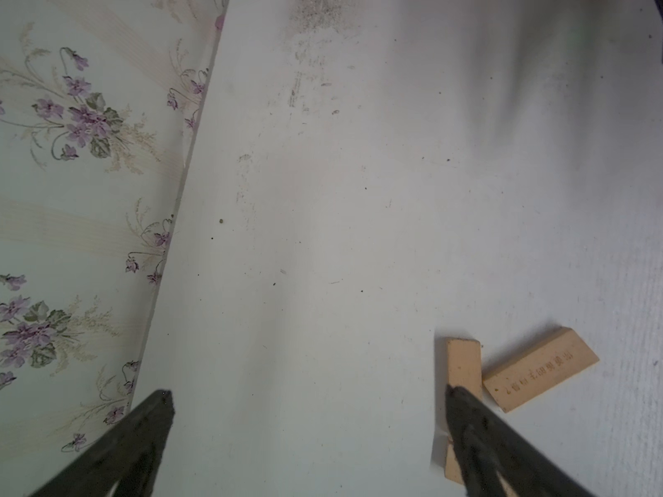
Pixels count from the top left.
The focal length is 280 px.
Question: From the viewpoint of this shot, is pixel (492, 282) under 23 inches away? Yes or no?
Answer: Yes.

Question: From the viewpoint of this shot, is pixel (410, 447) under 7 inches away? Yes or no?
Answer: No.

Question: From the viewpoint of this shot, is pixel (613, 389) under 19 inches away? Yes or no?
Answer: Yes.

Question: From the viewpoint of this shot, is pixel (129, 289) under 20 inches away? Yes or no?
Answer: Yes.

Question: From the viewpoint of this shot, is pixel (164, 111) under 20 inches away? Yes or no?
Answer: Yes.

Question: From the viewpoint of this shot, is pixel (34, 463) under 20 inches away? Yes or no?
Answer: Yes.

